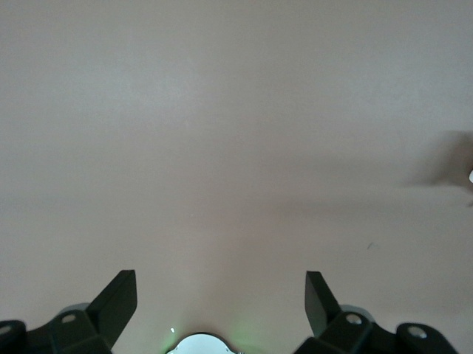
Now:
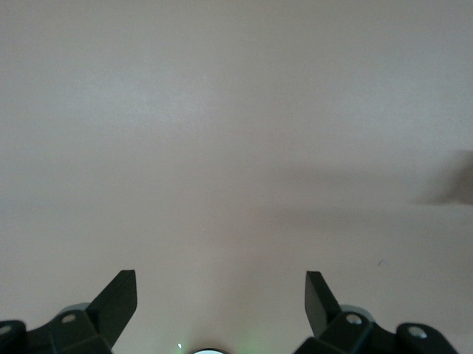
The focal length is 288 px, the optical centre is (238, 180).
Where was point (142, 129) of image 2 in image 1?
[127, 115]
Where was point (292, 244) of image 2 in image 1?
[281, 228]
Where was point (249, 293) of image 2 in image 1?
[240, 278]
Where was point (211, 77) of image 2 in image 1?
[195, 61]
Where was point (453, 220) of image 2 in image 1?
[443, 202]
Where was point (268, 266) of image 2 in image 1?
[258, 251]
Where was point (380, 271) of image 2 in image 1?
[371, 254]
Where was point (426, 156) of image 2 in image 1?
[416, 138]
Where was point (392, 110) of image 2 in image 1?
[381, 91]
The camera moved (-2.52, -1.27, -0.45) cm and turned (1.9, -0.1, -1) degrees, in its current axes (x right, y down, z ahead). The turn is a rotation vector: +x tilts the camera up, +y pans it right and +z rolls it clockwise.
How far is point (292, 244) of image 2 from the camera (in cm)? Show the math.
Same point in image 1: (281, 228)
Lens distortion: small
With the camera's turn undone = (281, 228) rotated by (-1.9, 0.1, 1) degrees = (281, 239)
Disparity in x = 281 - 292 = -11 px
Pixels from centre = 281 - 238 = 43 px
Depth = (focal length × move right - pixels from centre × move ahead) / disparity = (288 × (-2.52) - 43 × (-0.45)) / (-11) = (-725.76 - (-19.35)) / (-11) = -706.41 / (-11) = 64.2 cm
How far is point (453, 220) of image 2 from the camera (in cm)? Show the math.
Same point in image 1: (443, 202)
Lens distortion: small
With the camera's turn undone = (443, 202) rotated by (-1.9, 0.1, 1) degrees = (444, 215)
Disparity in x = 444 - 453 = -9 px, too small to triangulate
Depth by eye ≈ 64.3 cm
